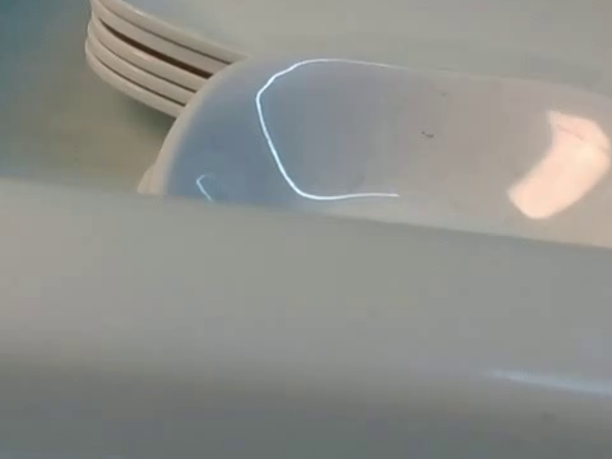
What's the distance from my viewpoint to point (x=231, y=381)?
5 inches.
What's the distance from my viewpoint to point (x=411, y=73)?
12 inches.
What's the distance from my viewpoint to point (x=435, y=18)?
17 inches.
What's the distance from my viewpoint to point (x=254, y=386)?
5 inches.
What's the distance from my viewpoint to point (x=42, y=222)?
5 inches.
What's the distance from my viewpoint to point (x=369, y=195)?
11 inches.
please estimate depth for point (x=115, y=328)
5 inches.
